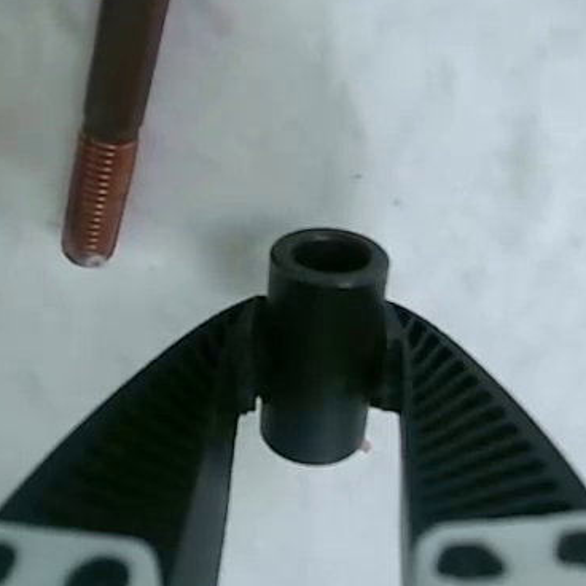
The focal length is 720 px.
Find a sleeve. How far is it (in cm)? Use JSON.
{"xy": [324, 394], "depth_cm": 12.1}
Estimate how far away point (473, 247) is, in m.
0.141
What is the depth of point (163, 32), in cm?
11.8
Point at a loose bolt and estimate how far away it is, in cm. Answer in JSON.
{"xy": [125, 59], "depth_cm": 11.7}
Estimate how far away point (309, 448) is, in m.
0.127
